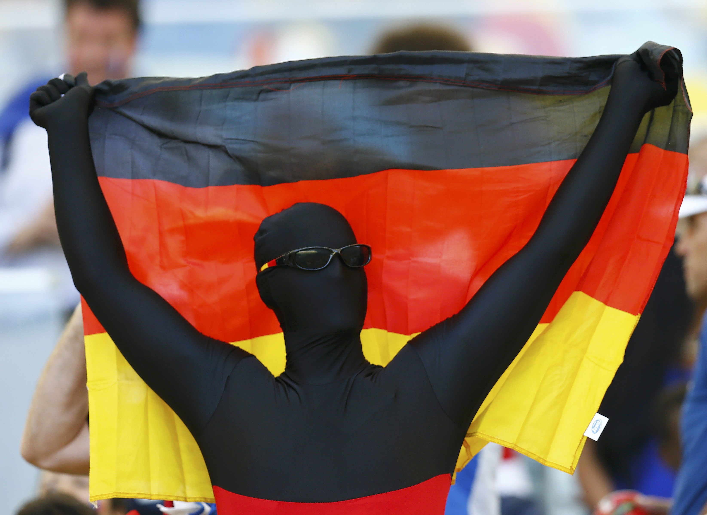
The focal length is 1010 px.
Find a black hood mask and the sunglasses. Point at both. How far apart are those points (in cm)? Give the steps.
Black hood mask: pixel (313, 293), depth ≈ 162.8 cm
Sunglasses: pixel (322, 257), depth ≈ 162.4 cm
Offset across the image ≈ 6.0 cm
Depth offset = 162.8 − 162.4 = 0.4 cm
Total distance = √(offset across the image² + depth offset²) = √(6.0² + 0.4²) = 6.0 cm
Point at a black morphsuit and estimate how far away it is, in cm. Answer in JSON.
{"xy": [322, 326], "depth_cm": 163.0}
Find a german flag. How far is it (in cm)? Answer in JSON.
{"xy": [397, 198], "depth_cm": 179.2}
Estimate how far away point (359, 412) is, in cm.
159.0
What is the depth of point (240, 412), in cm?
159.6
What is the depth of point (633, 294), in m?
1.711
